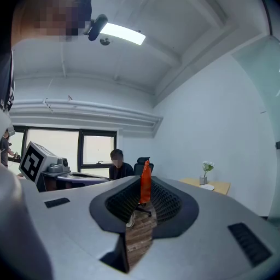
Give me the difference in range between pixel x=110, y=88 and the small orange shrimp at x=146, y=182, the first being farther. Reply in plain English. Subtracting the depth of the small orange shrimp at x=146, y=182 from that of pixel x=110, y=88 gives 1.98 metres.
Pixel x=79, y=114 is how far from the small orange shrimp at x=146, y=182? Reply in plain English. From the small orange shrimp at x=146, y=182 to pixel x=79, y=114 it is 2.18 metres.
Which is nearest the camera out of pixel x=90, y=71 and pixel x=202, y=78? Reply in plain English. Depth-wise, of pixel x=90, y=71 and pixel x=202, y=78, the nearer is pixel x=202, y=78.
